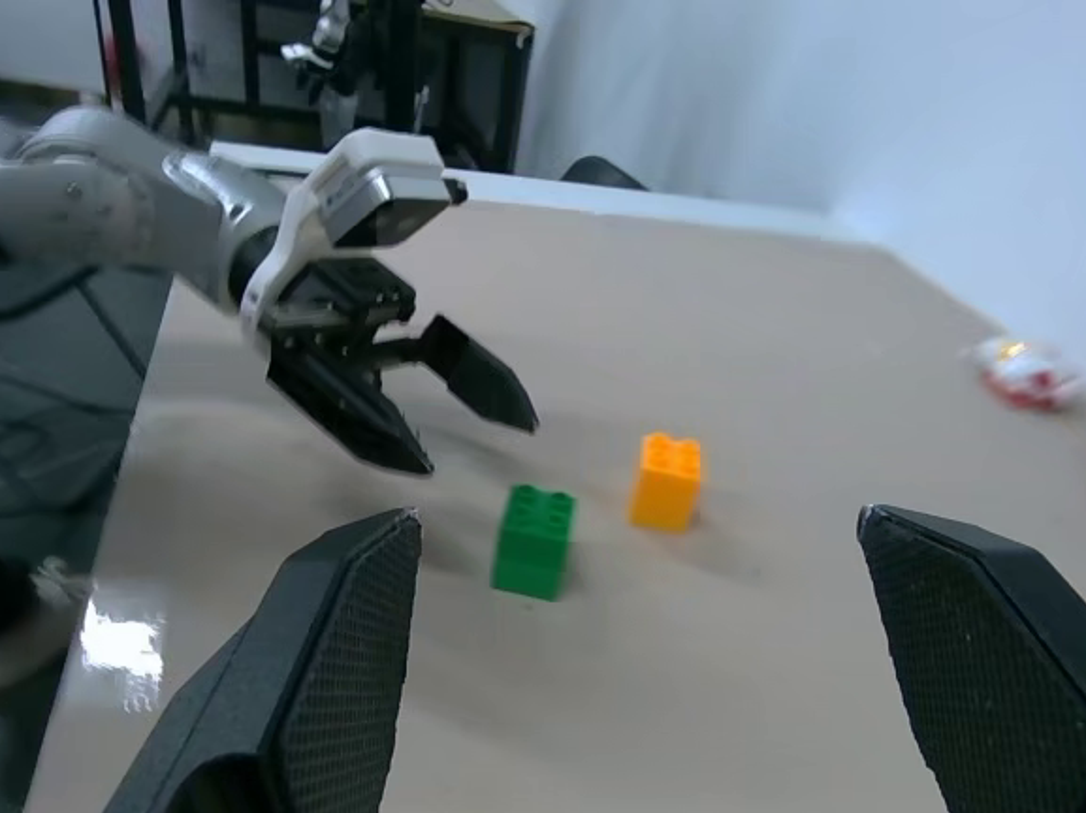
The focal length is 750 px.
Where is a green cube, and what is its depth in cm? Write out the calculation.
Position in the image: (537, 544)
Opposite edges: (522, 594), (543, 490)
Span in pixels = √((543 - 522)² + (594 - 490)²) = 106 px
True span ≈ 4.6 cm
Depth = focal length · true span / span in pixels = 750 · 4.6 / 106 = 32.5 cm
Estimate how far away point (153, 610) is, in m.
0.290
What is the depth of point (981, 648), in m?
0.075
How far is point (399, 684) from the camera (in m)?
0.090
